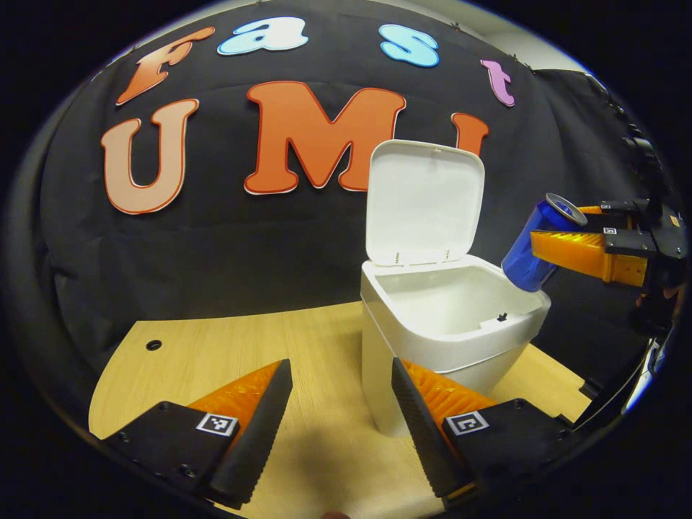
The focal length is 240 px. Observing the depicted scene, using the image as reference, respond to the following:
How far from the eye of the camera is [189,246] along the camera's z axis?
474 millimetres

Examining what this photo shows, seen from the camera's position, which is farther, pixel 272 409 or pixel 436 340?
pixel 436 340

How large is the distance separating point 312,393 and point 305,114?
677 millimetres

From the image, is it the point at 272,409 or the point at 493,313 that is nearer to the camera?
the point at 272,409

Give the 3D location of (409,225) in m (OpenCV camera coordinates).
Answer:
(0.093, -0.058, 0.329)

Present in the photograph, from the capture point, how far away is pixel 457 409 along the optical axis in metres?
0.076

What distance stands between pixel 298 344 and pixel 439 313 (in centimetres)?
35.6

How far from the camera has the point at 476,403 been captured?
77mm

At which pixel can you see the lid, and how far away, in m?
[424,203], 0.317 m

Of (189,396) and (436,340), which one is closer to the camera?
(436,340)

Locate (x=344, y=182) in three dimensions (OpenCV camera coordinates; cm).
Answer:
(-0.3, -21.0, 52.7)

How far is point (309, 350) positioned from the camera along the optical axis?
53.1 centimetres

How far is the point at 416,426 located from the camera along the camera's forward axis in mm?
79

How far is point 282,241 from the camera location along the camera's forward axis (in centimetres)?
55.3

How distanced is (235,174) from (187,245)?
228 millimetres

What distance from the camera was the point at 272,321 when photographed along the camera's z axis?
628mm

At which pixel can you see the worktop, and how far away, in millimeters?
[218, 353], 474 millimeters

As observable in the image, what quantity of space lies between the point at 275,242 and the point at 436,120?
57.0cm

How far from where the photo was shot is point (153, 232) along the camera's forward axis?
0.418m
